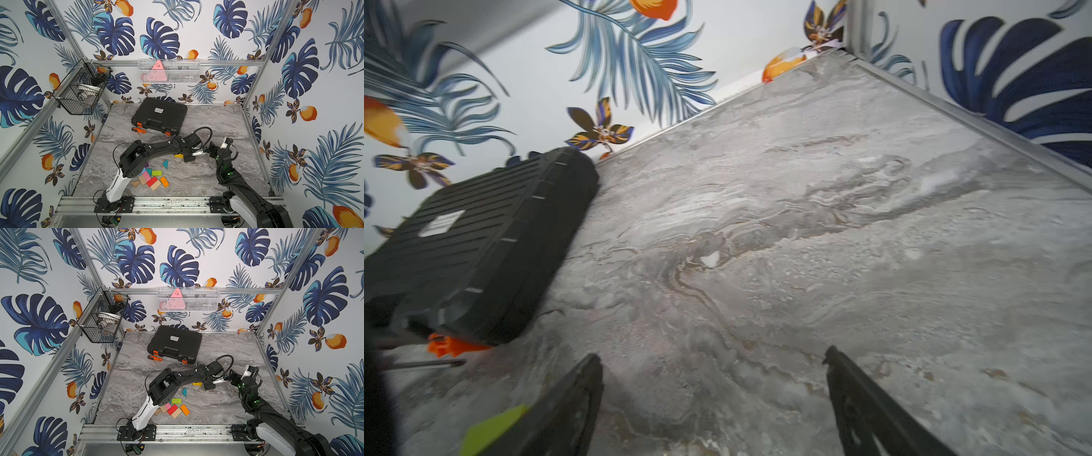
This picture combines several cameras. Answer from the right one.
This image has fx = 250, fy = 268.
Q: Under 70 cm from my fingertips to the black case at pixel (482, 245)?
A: Yes.
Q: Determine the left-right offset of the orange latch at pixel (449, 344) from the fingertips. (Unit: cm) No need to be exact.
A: My estimate is 29 cm to the left.
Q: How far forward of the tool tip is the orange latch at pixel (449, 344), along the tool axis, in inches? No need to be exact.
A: 5 in along the approach axis.
